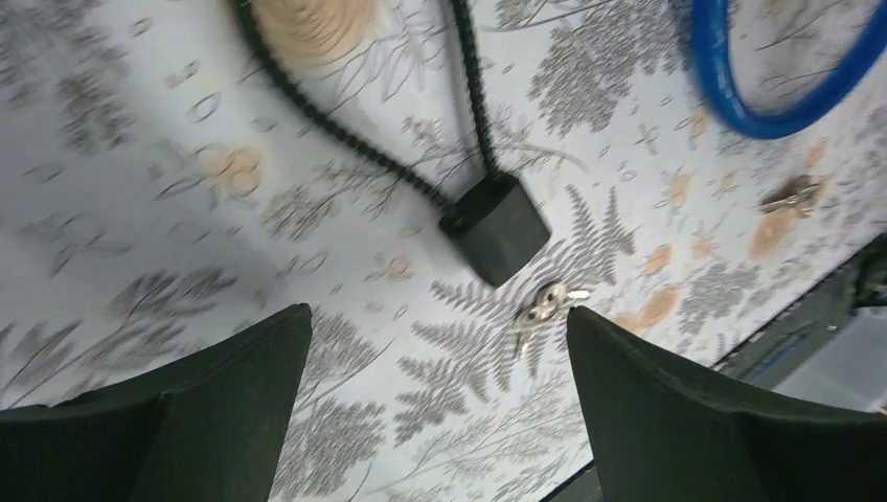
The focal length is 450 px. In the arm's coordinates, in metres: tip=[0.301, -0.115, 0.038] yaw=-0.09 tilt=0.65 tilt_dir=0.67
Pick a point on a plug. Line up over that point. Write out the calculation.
Plug: pixel (495, 227)
Going straight down, the gripper lands at: (403, 275)
Offset right in the picture ~ 0.027 m
Offset up in the picture ~ 0.023 m
Picture right, in the arm's axes = (cos(yaw), sin(yaw)) = (cos(-0.09), sin(-0.09)) = (0.996, -0.090)
Picture up, in the arm's axes = (-sin(yaw), cos(yaw)) = (0.090, 0.996)
Move = offset right * picture right + offset up * picture up = 0.027 * (0.996, -0.090) + 0.023 * (0.090, 0.996) = (0.029, 0.020) m
New position = tip + move = (0.301, -0.115) + (0.029, 0.020) = (0.330, -0.095) m
Distance to move = sqrt(0.029**2 + 0.020**2) = 0.035 m
Lined up before moving (within 0.02 m)? 0.035 >= 0.02, so no
